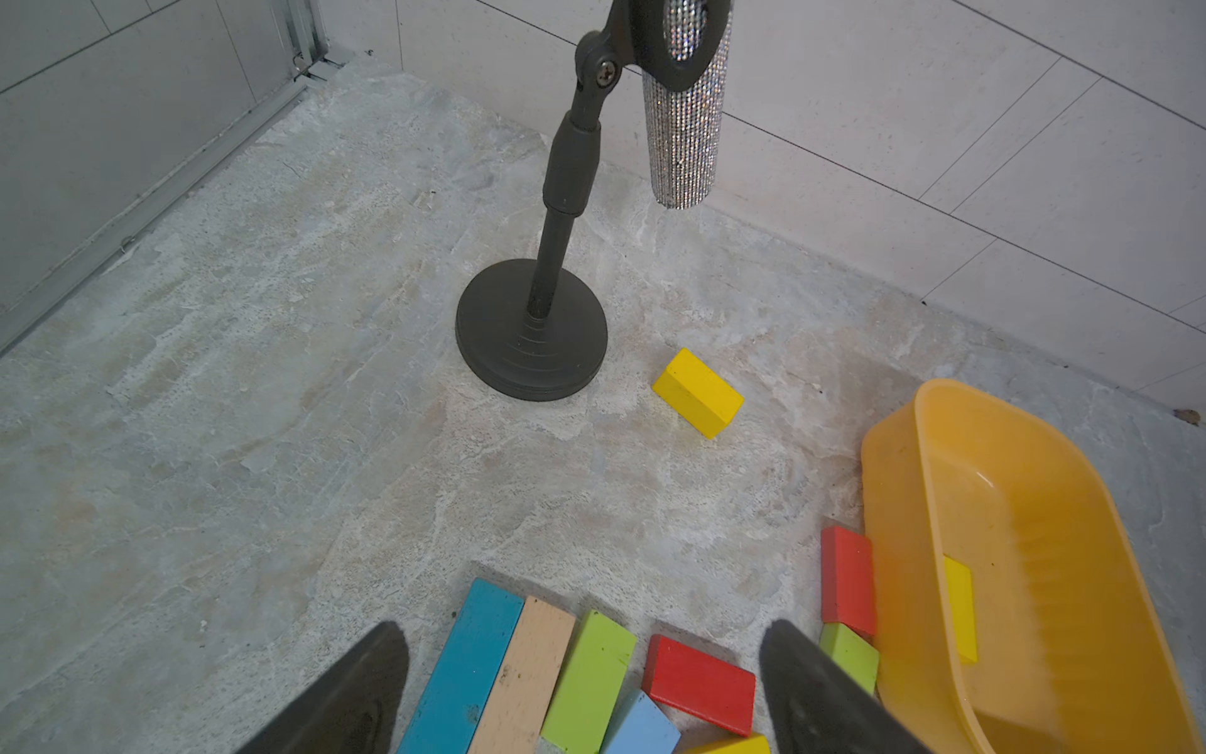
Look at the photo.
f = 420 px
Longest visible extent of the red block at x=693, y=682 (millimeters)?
62
